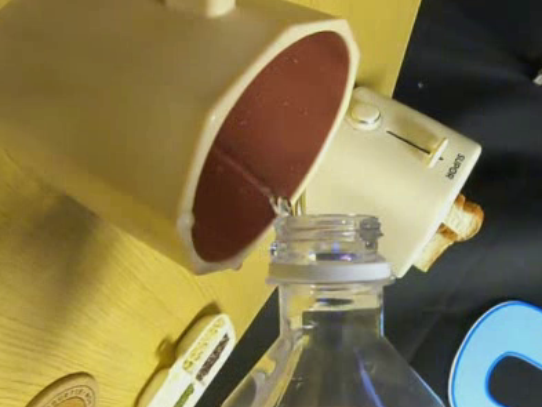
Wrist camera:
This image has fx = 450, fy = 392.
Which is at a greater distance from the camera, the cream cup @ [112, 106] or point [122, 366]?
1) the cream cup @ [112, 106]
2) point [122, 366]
2
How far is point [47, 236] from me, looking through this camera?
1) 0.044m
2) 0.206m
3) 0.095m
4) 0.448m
2
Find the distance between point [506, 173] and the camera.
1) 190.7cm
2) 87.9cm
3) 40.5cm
2
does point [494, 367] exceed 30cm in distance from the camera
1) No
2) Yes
2
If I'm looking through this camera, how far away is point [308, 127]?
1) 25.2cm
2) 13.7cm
2
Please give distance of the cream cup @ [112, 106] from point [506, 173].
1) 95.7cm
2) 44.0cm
1
